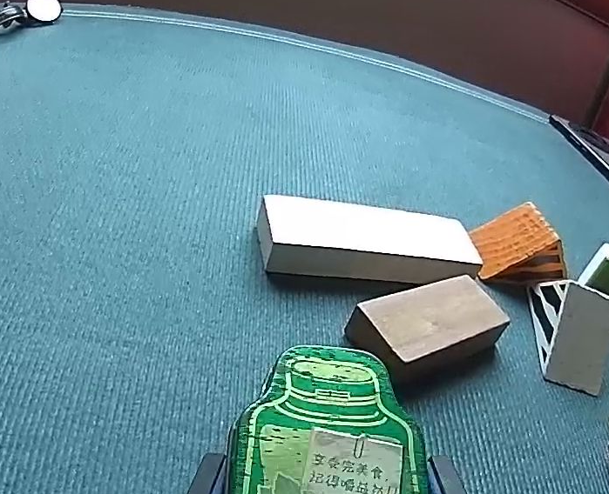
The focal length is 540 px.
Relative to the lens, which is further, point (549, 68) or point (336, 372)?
point (549, 68)

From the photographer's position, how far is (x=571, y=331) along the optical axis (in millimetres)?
196

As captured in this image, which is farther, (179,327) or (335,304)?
(335,304)

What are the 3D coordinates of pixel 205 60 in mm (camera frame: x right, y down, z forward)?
(-71, -135, 363)

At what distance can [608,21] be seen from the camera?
641 millimetres

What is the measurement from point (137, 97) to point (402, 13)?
1.504 feet

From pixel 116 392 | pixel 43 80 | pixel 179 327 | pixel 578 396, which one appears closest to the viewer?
pixel 116 392

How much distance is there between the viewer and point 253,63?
14.89 inches

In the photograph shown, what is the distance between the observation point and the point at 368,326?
0.17 metres

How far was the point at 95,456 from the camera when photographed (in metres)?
0.12

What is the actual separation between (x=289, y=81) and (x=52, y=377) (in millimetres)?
282

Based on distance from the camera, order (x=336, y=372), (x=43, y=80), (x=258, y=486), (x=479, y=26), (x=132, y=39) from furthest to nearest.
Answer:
(x=479, y=26) → (x=132, y=39) → (x=43, y=80) → (x=336, y=372) → (x=258, y=486)

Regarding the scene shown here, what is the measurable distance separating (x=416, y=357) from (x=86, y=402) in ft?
0.33

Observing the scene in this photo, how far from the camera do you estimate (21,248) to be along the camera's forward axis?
177mm

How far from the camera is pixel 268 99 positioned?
1.082ft

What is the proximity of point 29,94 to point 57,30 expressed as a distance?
136mm

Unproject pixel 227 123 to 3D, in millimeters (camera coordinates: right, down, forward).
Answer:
(-42, -68, 289)

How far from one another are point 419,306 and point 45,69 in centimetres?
27.4

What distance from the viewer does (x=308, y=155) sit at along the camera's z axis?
0.923 ft

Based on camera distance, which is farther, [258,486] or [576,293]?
[576,293]

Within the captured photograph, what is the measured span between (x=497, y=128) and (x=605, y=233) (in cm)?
14.0

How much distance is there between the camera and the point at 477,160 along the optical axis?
350 millimetres

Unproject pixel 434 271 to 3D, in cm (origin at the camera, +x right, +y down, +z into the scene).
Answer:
(5.3, 0.9, 21.4)
